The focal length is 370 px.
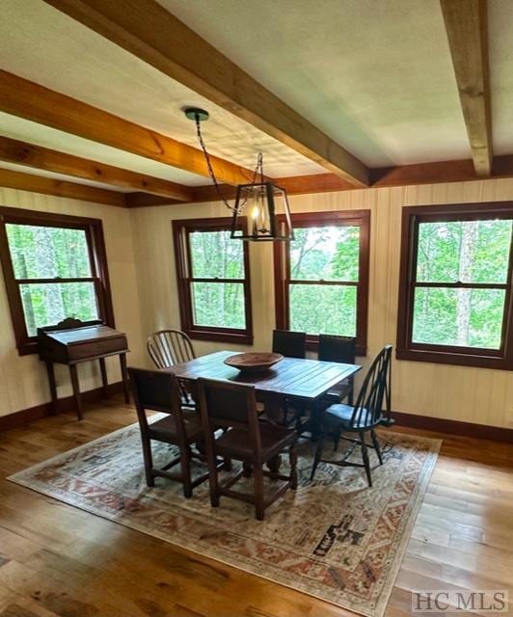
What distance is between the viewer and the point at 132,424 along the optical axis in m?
3.85

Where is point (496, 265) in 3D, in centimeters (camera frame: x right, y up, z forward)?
(209, 37, 320)

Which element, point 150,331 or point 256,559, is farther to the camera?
point 150,331

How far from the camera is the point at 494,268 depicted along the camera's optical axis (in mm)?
3209

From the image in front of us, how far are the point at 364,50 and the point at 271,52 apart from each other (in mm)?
371

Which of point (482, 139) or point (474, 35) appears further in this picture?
point (482, 139)

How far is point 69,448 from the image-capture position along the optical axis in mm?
3346

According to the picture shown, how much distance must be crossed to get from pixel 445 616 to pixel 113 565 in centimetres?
169

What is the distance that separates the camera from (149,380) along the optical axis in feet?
8.26

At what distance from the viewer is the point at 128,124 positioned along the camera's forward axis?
2273mm

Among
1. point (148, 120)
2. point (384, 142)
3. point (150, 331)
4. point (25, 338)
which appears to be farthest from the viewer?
point (150, 331)

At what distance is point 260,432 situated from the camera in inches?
100.0

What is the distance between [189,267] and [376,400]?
2.91 m

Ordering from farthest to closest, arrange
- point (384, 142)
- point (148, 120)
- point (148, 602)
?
point (384, 142) → point (148, 120) → point (148, 602)

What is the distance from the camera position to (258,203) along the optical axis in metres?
2.40

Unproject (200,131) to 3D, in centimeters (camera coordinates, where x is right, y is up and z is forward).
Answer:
(-37, 115, 238)

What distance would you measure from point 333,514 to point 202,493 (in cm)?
92

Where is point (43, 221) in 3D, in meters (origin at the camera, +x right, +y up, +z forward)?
(-2.32, 0.95, 3.99)

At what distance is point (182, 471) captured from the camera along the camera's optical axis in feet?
8.39

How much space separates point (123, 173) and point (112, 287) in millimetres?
1722

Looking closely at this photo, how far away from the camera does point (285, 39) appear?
1.36 m

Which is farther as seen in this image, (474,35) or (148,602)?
(148,602)

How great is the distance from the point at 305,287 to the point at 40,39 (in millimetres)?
3072
